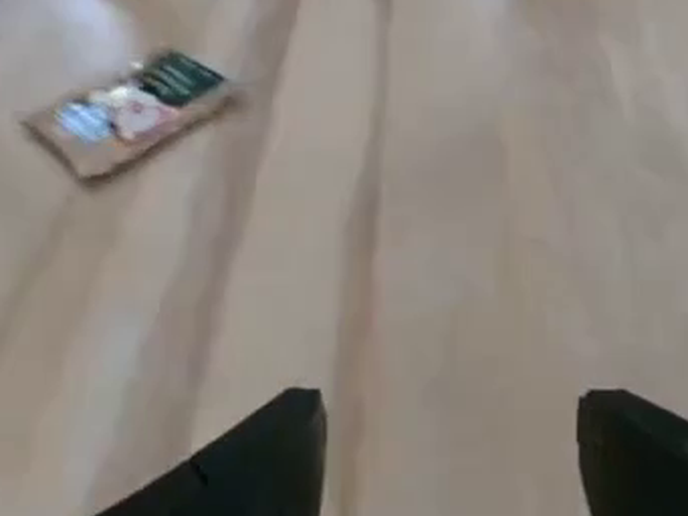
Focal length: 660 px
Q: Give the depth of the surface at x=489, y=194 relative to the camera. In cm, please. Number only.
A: 23.2
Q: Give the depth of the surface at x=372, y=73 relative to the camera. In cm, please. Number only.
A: 29.3
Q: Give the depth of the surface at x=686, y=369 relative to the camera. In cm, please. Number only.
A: 17.5
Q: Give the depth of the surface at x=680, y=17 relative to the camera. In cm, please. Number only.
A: 29.4
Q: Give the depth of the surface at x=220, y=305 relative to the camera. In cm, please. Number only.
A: 21.4
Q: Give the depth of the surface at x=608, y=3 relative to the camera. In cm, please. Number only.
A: 30.9
